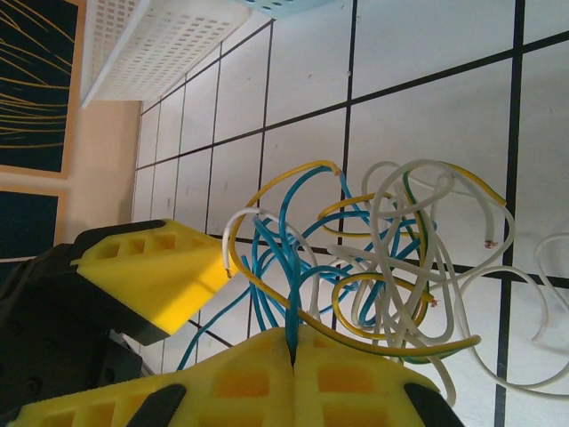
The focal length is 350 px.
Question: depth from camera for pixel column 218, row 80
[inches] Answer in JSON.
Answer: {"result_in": 15.5}

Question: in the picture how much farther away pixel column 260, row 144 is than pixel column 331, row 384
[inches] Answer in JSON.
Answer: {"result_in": 9.6}

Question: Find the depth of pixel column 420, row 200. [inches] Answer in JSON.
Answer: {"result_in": 7.4}

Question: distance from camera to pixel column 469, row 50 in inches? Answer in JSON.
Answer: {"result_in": 6.8}

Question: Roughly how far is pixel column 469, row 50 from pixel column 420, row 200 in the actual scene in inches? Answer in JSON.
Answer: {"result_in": 3.1}

